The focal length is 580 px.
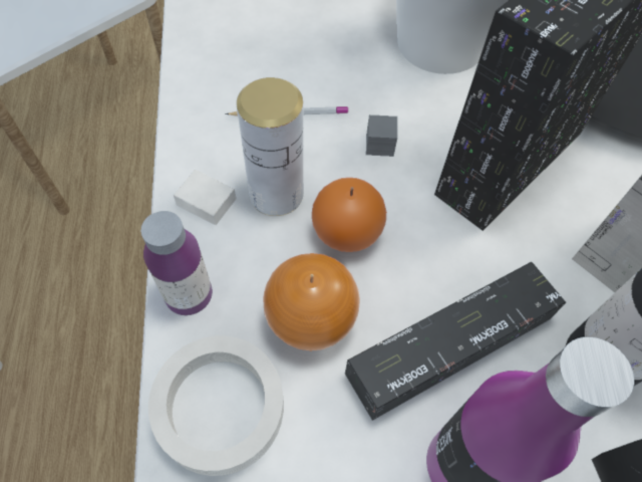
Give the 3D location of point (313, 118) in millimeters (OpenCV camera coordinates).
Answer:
(-8, -130, 621)

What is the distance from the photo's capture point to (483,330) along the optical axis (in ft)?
1.53

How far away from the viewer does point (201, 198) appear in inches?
21.45

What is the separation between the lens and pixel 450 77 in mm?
656

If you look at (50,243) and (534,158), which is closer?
(534,158)

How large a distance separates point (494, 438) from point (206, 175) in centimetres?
36.0

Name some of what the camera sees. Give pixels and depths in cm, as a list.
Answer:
- can (273, 144): 46.2 cm
- block (205, 197): 54.6 cm
- bottle (531, 417): 28.6 cm

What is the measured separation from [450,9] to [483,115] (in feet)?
0.55

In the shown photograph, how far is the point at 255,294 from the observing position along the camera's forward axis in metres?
0.52

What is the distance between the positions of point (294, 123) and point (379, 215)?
4.37 inches

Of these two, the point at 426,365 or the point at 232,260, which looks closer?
the point at 426,365

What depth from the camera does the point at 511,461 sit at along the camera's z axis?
311mm

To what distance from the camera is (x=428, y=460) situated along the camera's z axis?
44.0 cm

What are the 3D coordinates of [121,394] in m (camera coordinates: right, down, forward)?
(-0.430, 0.330, 1.240)

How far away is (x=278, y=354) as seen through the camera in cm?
48.9

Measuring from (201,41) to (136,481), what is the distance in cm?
48.1

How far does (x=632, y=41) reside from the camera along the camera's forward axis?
495mm

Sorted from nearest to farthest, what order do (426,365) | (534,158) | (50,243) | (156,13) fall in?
(426,365)
(534,158)
(156,13)
(50,243)
